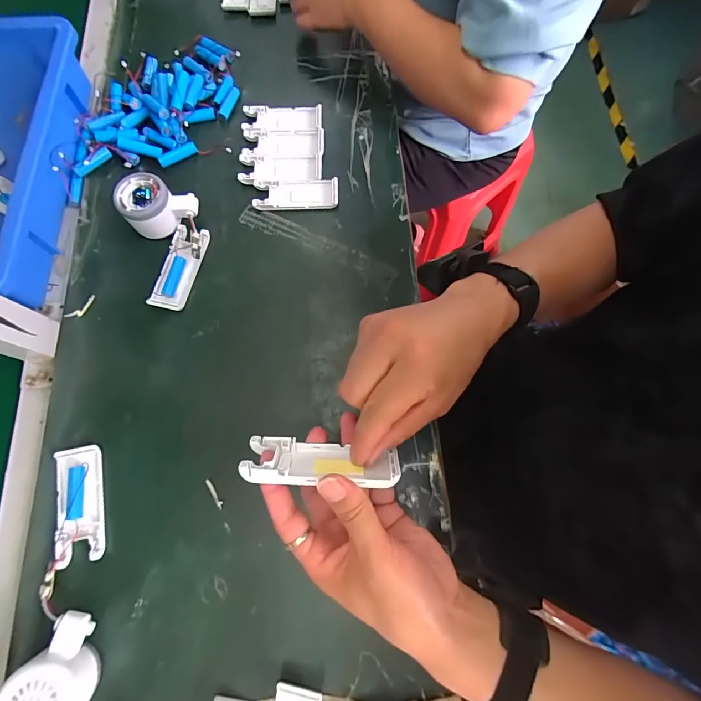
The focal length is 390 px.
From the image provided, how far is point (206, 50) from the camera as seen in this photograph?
1.753ft

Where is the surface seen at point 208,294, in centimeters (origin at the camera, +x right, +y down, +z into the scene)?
(-17.0, -6.8, 45.4)

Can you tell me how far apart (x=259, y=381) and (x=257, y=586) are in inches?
7.71

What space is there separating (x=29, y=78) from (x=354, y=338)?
586mm

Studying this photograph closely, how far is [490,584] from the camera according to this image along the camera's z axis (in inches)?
11.85

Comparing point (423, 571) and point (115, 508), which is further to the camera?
point (115, 508)

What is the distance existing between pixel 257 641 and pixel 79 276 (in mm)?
430

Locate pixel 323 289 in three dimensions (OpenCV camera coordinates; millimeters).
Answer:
(-32, -73, 449)

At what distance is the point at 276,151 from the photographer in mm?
495

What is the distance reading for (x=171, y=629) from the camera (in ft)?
1.197

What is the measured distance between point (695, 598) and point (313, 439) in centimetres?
26.4

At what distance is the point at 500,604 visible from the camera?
0.282 m

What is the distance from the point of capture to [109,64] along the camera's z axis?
55.0 cm

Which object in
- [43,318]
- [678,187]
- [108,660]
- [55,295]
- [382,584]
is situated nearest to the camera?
[382,584]

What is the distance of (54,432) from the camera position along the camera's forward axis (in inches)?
15.46

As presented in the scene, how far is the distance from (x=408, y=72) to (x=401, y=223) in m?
0.196

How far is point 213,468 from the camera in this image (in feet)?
1.300

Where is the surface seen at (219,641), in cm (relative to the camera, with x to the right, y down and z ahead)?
(-12.0, 26.4, 36.0)

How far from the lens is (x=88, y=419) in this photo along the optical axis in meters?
0.400

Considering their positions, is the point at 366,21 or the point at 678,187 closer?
the point at 678,187

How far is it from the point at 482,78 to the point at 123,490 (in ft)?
1.931

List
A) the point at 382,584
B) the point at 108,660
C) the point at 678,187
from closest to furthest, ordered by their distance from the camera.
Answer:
the point at 382,584 → the point at 678,187 → the point at 108,660

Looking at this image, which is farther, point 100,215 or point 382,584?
point 100,215
